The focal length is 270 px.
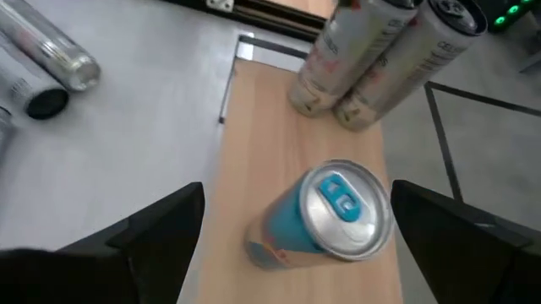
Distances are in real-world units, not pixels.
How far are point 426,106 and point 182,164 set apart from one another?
199.5 centimetres

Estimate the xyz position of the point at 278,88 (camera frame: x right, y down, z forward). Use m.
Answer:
(0.010, -0.075, 0.331)

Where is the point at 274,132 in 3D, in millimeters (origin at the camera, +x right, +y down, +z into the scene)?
(5, -21, 303)

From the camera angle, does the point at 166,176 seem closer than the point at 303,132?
No

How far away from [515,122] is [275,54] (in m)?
2.68

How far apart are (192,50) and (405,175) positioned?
4.880 ft

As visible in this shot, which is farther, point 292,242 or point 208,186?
point 208,186

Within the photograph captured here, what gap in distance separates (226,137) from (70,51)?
272mm

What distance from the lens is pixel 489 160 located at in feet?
6.15

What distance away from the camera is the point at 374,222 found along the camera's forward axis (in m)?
0.14

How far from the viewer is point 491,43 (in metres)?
2.64

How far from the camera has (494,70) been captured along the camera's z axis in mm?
2431

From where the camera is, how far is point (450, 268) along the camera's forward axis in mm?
77

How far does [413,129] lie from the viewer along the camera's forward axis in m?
1.79

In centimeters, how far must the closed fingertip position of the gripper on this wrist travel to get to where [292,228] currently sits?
4.8

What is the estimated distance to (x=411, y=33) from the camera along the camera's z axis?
0.728 ft

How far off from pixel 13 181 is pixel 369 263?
0.43 metres

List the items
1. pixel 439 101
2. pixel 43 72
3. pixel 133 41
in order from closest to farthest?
pixel 43 72
pixel 133 41
pixel 439 101

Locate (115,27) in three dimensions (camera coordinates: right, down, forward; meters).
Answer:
(-0.271, -0.217, 0.478)

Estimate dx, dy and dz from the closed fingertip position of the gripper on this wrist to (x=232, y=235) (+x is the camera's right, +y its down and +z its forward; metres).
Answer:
(-0.044, 0.056, 0.134)

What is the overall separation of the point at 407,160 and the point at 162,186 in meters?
1.61

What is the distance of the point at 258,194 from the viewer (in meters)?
0.27

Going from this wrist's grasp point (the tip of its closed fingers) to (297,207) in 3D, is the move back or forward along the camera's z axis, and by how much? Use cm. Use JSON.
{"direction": "forward", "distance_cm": 3.3}

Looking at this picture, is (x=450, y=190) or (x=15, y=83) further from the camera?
(x=450, y=190)

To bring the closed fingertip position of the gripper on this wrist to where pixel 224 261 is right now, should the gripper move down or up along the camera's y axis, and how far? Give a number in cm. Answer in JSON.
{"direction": "down", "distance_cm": 7.5}

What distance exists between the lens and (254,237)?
0.725ft

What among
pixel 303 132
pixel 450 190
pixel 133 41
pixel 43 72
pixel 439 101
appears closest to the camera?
pixel 303 132
